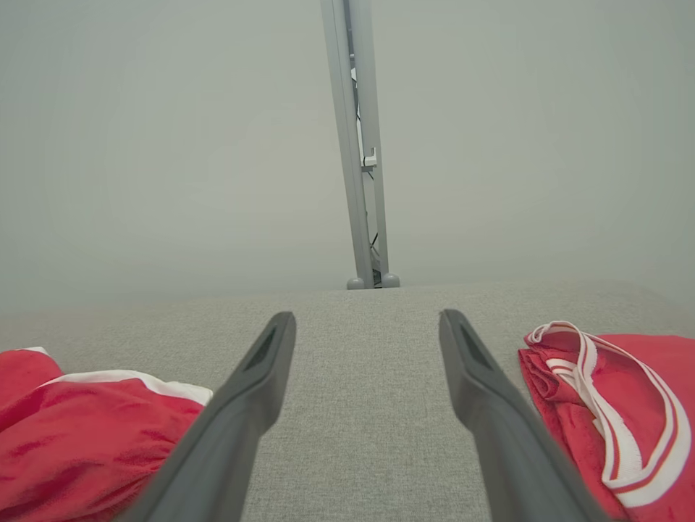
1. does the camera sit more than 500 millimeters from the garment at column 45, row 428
No.
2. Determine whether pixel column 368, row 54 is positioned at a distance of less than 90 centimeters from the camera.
Yes.
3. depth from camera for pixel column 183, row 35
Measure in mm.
624
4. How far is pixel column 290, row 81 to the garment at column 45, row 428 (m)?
0.589
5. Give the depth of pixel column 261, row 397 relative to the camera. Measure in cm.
7.8
